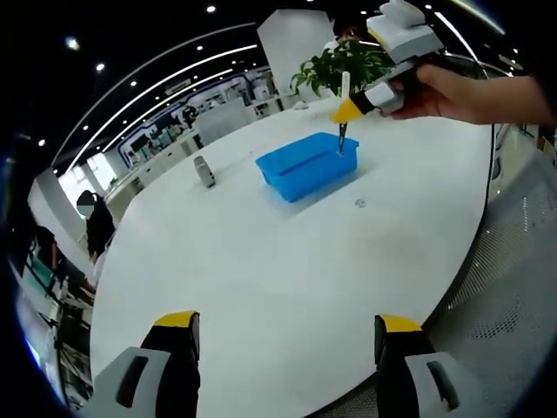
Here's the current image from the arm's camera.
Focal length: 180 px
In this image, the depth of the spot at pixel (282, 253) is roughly 23.5 cm.
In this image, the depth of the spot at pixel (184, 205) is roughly 43.1 cm.
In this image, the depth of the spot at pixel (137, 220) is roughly 51.2 cm.
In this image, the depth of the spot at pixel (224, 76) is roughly 362.3 cm.
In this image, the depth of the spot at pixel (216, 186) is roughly 44.5 cm.
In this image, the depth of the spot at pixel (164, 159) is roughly 203.4 cm.
